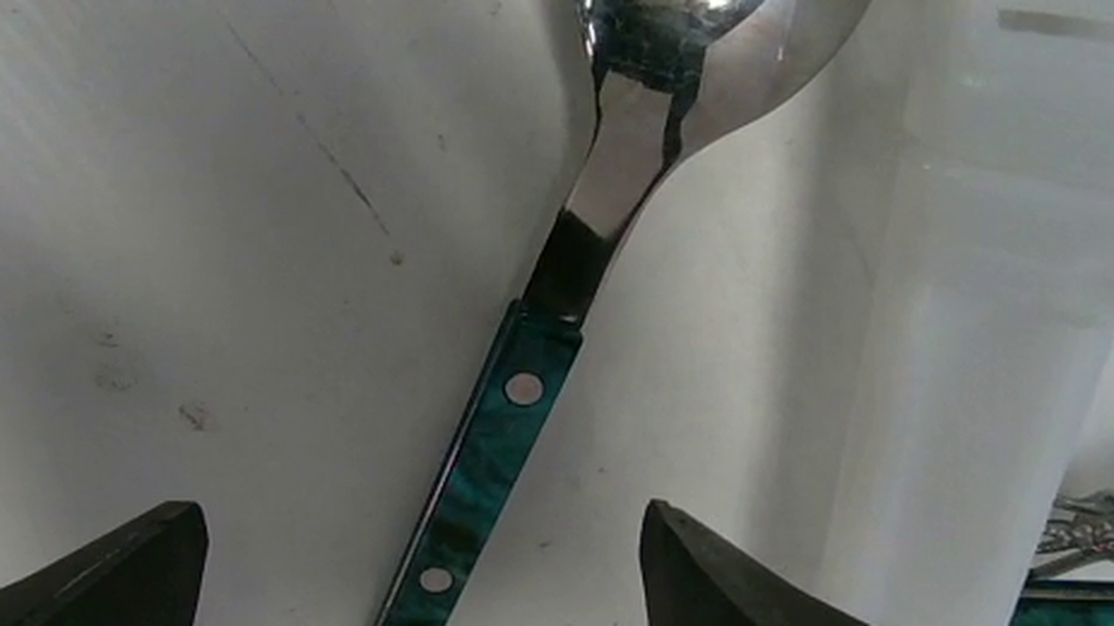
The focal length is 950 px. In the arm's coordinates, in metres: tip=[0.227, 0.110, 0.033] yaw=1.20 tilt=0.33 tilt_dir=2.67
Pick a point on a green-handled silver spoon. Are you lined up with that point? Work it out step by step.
Green-handled silver spoon: at (484, 480)
Going straight down, the gripper lands at: (421, 433)
Error right in the picture ≈ 0.010 m
Error up in the picture ≈ -0.005 m
Picture right, in the arm's axes = (cos(yaw), sin(yaw)) = (cos(1.20), sin(1.20)) = (0.362, 0.932)
Picture up, in the arm's axes = (-sin(yaw), cos(yaw)) = (-0.932, 0.362)
Move = error right × picture right + error up × picture up = 0.010 × (0.362, 0.932) + (-0.005) × (-0.932, 0.362) = (0.008, 0.008) m
Goal = tip + move = (0.227, 0.110) + (0.008, 0.008) = (0.235, 0.118) m
Distance to move = √(0.008² + 0.008²) = 0.011 m
Lined up (within 0.02 m)? 0.011 < 0.02, so yes
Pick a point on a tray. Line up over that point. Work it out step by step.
Tray: at (990, 309)
Going straight down, the gripper lands at: (421, 433)
Error right in the picture ≈ 0.071 m
Error up in the picture ≈ 0.044 m
Picture right, in the arm's axes = (cos(yaw), sin(yaw)) = (cos(1.20), sin(1.20)) = (0.362, 0.932)
Picture up, in the arm's axes = (-sin(yaw), cos(yaw)) = (-0.932, 0.362)
Move = error right × picture right + error up × picture up = 0.071 × (0.362, 0.932) + 0.044 × (-0.932, 0.362) = (-0.015, 0.082) m
Goal = tip + move = (0.227, 0.110) + (-0.015, 0.082) = (0.212, 0.192) m
Distance to move = √((-0.015)² + 0.082²) = 0.083 m
Already lined up (within 0.02 m)? 0.083 ≥ 0.02, so no
